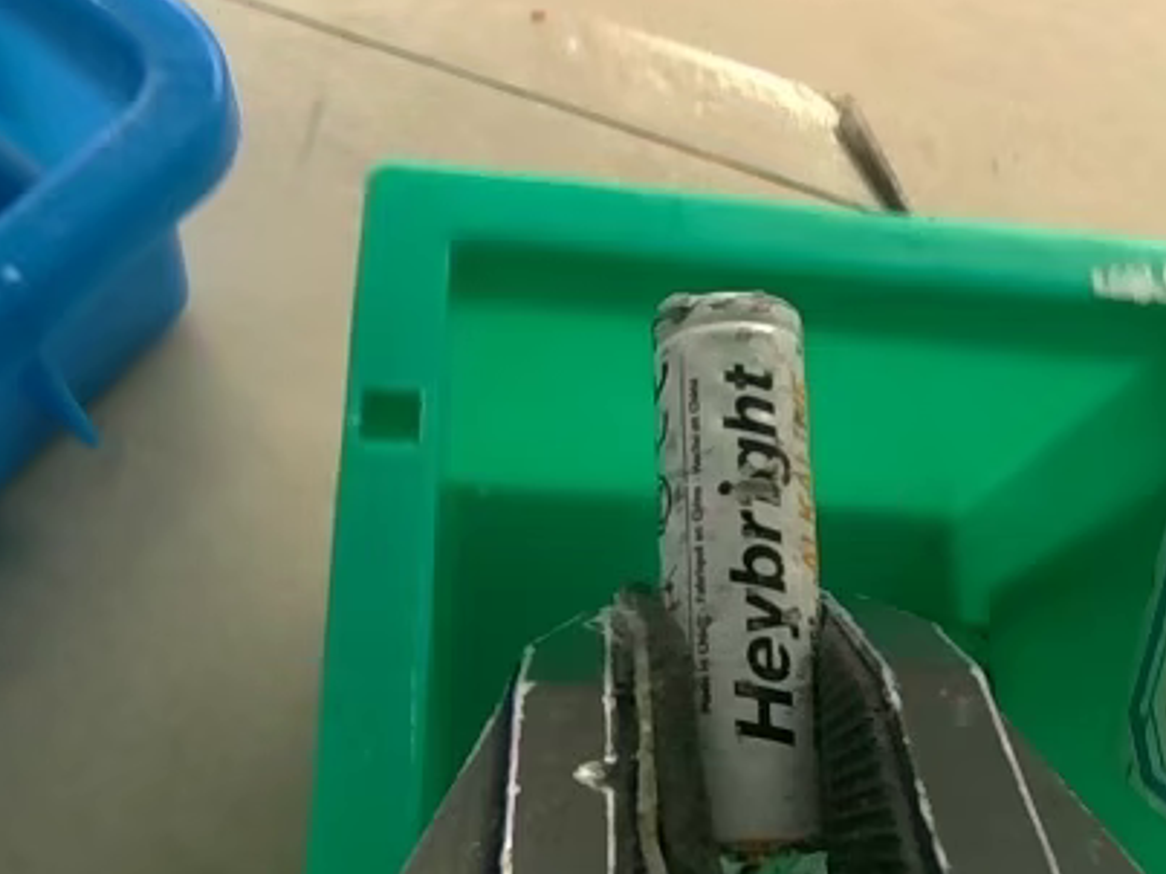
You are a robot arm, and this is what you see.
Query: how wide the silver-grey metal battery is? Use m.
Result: roughly 0.013 metres
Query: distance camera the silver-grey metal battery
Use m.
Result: About 0.092 metres from the camera.
